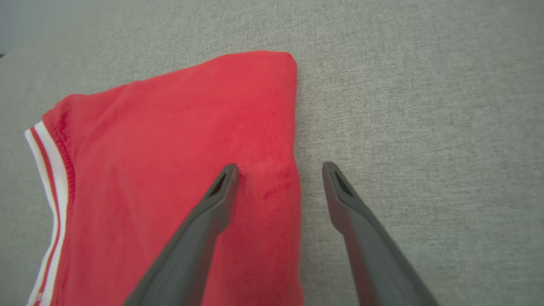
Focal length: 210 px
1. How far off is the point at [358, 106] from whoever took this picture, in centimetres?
Approximately 13.8 centimetres.
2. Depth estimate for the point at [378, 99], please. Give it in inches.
Approximately 5.3 inches.
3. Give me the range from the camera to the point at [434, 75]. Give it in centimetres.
Approximately 13.1 centimetres.
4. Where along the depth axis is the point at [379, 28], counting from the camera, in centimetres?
Approximately 15.0 centimetres.
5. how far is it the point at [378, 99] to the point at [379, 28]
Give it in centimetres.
Approximately 5.9 centimetres.
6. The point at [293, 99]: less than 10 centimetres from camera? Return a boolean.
False
